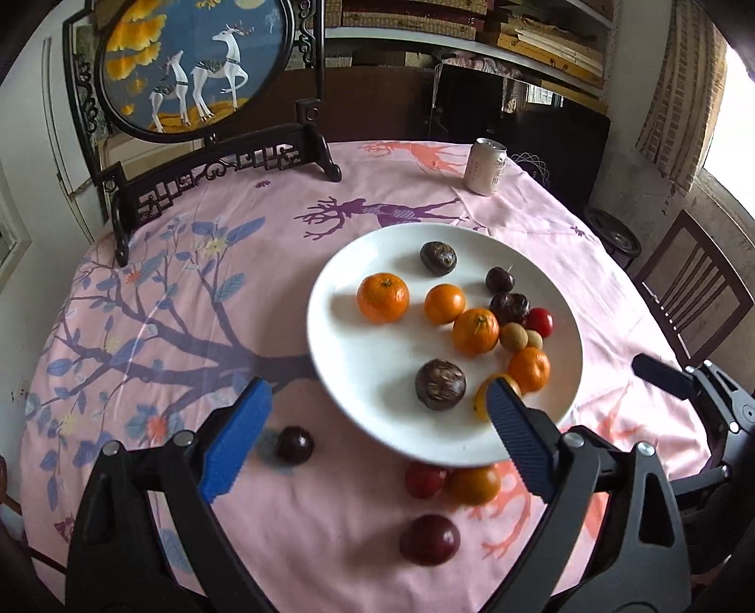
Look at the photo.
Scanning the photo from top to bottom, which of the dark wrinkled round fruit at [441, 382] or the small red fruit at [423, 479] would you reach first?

the dark wrinkled round fruit

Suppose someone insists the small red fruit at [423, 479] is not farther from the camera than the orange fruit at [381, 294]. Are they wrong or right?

right

